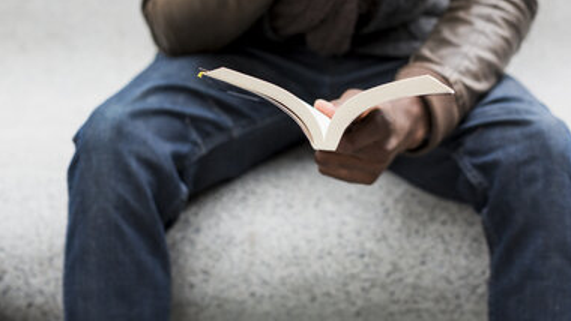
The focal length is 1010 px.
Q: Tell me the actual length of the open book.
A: 24.5 cm.
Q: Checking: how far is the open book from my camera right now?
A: 97.3 cm.
